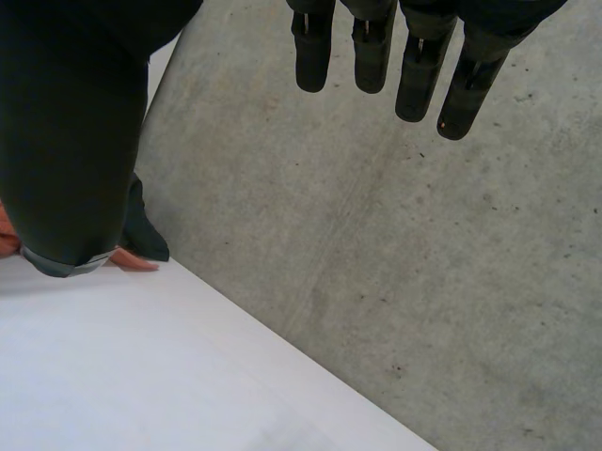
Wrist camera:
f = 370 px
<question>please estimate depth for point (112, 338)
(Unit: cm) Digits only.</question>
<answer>47.7</answer>
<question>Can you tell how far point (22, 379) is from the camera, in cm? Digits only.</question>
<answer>35.7</answer>
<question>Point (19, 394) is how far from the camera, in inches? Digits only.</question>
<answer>13.4</answer>
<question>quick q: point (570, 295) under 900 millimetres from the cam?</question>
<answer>Yes</answer>
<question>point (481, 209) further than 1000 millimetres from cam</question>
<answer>No</answer>
